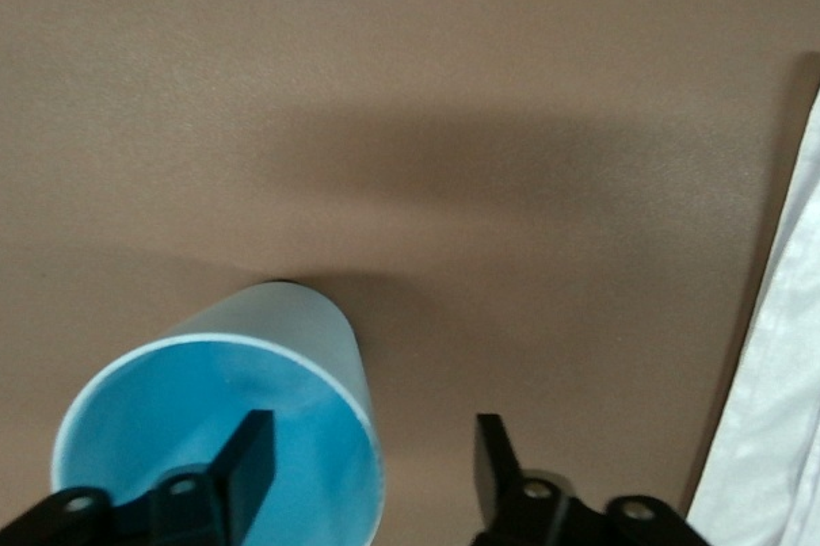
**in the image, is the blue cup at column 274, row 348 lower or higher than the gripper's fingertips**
higher

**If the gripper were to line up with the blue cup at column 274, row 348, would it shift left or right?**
left

